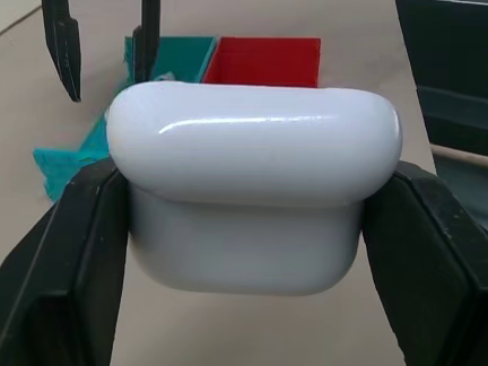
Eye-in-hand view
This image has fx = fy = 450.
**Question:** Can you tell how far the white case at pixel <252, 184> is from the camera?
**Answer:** 7.4 centimetres

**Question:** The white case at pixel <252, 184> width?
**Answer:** 4.2 centimetres

